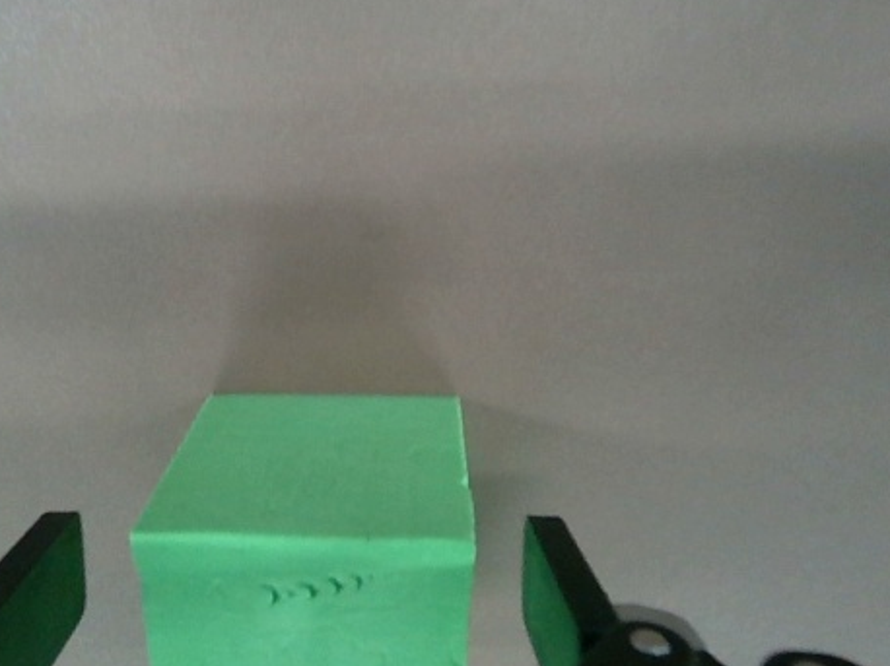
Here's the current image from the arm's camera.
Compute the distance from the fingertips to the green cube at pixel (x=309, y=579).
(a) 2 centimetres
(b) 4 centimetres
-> (b)
